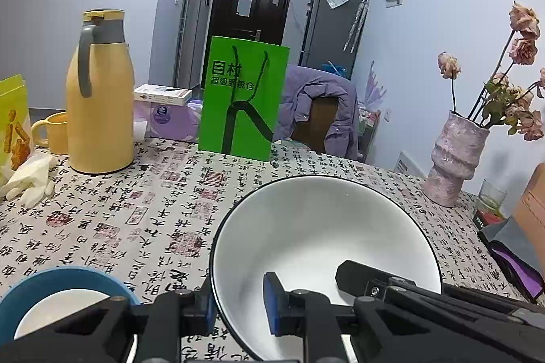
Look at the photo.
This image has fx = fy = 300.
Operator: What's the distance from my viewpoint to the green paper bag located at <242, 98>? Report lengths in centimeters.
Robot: Estimated at 64.6 centimeters.
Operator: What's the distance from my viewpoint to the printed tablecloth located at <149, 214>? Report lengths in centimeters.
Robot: Estimated at 46.7 centimeters.
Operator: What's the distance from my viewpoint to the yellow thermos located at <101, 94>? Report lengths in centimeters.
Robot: Estimated at 46.6 centimeters.
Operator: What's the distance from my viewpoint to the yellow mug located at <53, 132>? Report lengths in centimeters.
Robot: Estimated at 56.9 centimeters.
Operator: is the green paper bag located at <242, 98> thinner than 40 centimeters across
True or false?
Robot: true
